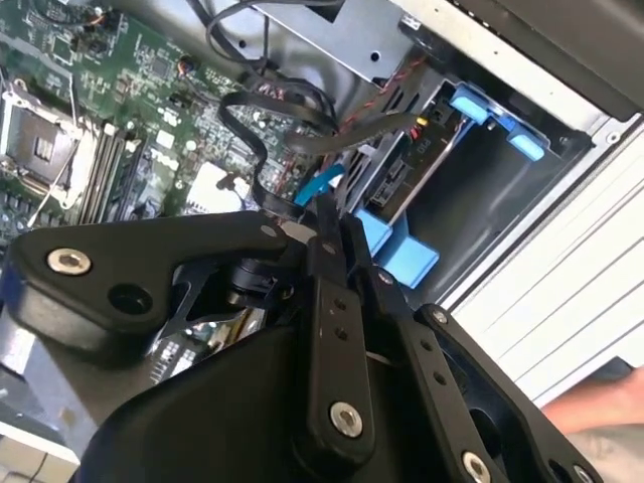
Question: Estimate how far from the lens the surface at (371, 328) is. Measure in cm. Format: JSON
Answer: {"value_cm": 10.9}

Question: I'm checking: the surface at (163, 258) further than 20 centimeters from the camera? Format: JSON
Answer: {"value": false}

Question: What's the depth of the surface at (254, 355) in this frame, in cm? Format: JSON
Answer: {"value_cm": 7.8}

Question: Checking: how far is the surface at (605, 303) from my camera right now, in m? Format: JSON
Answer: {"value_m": 0.389}

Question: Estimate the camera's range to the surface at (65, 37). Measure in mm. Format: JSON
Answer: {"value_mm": 311}

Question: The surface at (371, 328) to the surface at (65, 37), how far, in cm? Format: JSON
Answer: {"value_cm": 34.8}

